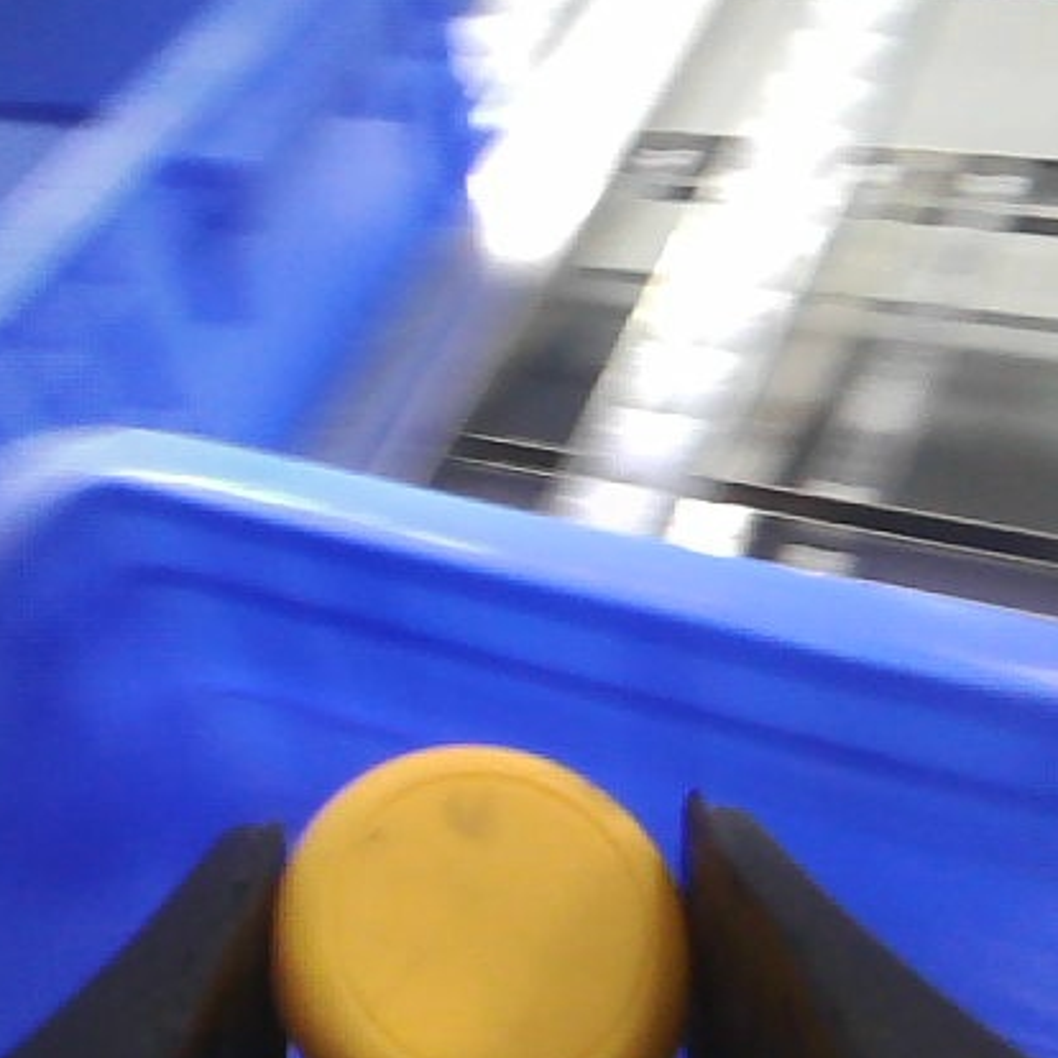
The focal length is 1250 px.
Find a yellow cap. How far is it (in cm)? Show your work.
Location: (481, 957)
Edge pixels: (277, 958), (686, 958)
Apparent span = 686 - 277 = 409 px
Actual span ≈ 3.3 cm
Depth = focal length · actual span / apparent span = 1250 · 3.3 / 409 = 10.1 cm
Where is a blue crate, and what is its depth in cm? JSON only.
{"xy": [141, 642], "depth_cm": 29.0}
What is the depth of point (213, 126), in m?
0.363
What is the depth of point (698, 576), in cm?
20.8
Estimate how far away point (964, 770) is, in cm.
21.0
